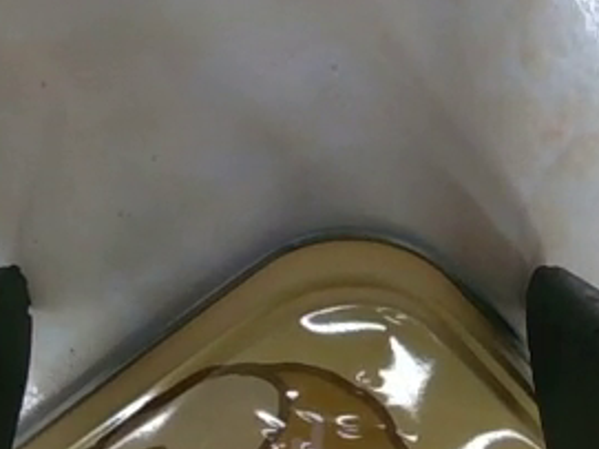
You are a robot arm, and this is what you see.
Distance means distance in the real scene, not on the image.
| dist point (321, 408) to point (200, 56) | 56mm |
| point (573, 54) depth estimate | 136mm |
| depth reading for point (593, 40) | 135mm |
| estimated depth of point (573, 315) | 127mm |
| point (200, 56) camera range | 136mm |
